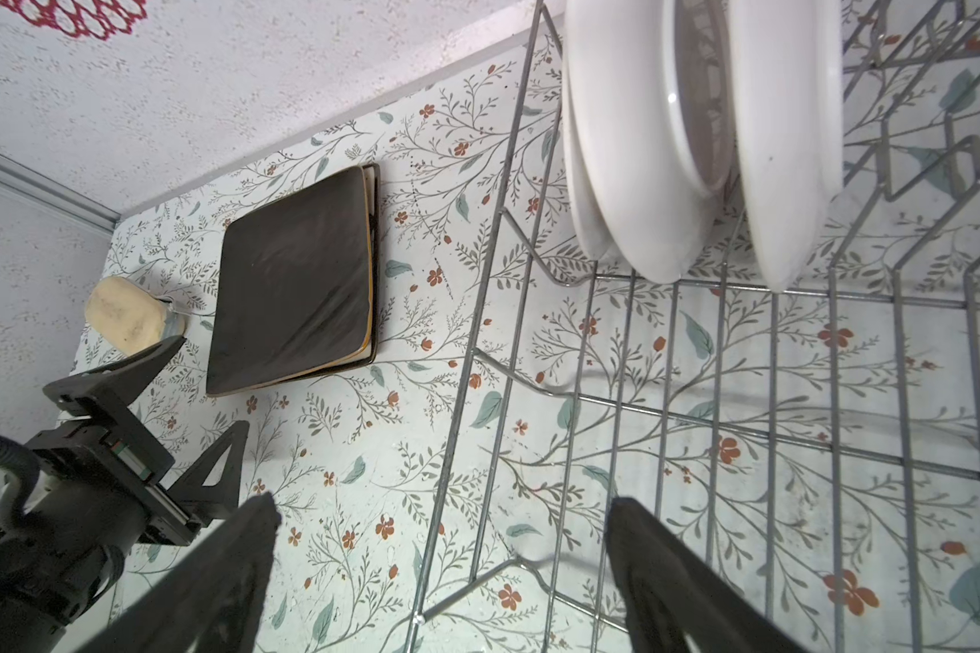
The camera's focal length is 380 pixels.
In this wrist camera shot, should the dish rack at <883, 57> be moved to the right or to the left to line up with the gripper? Left.
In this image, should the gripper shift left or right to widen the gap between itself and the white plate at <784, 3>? Left.
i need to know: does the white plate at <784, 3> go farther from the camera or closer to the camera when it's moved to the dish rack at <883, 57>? Farther.
